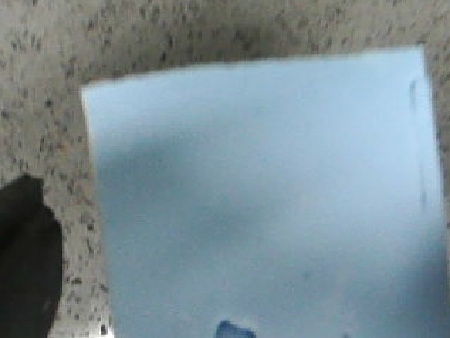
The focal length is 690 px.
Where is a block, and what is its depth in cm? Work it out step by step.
Position in the image: (271, 192)
Opposite edges: (107, 268), (443, 233)
Size in the image = sqrt((443 - 107)**2 + (268 - 233)**2) = 338 px
Actual size ~ 5.5 cm
Distance = focal length * actual size / size in the image = 690 * 5.5 / 338 = 11.2 cm
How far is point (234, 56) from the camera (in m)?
0.236
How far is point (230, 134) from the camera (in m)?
0.114
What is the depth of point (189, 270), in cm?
11.1
